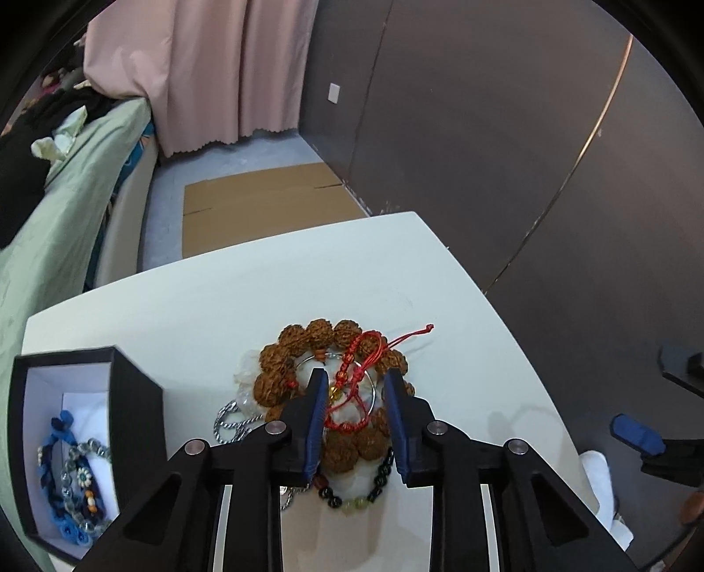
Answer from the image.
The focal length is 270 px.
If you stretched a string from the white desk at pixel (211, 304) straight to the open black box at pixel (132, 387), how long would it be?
8.7 centimetres
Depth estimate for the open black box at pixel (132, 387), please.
9.3 centimetres
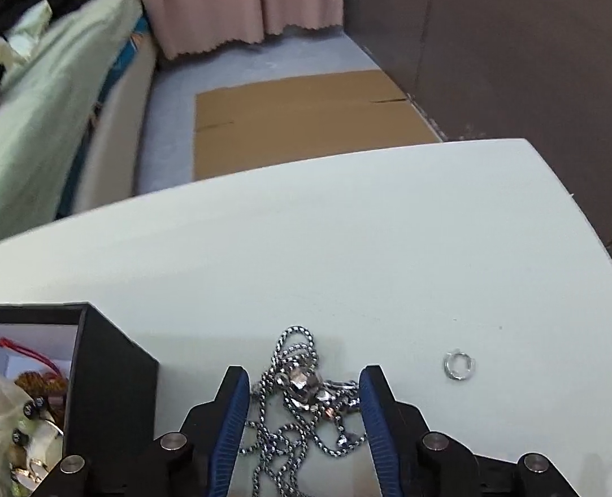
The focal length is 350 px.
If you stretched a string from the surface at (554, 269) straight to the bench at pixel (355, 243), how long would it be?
10.9 centimetres
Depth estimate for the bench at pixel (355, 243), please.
16.3 centimetres
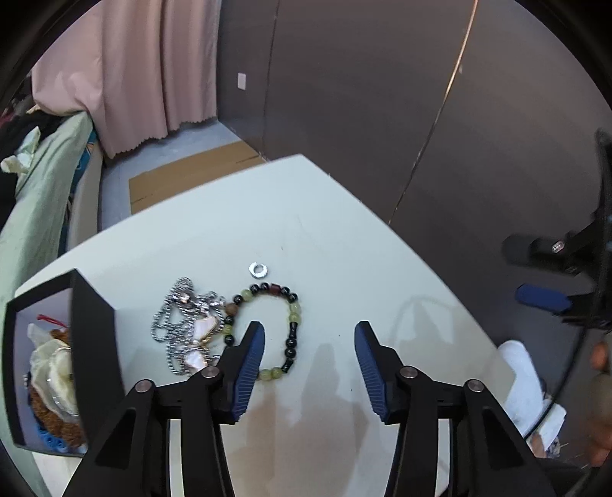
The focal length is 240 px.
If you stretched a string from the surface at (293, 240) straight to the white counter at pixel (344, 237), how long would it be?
4.6 centimetres
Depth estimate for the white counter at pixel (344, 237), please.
20.7 centimetres
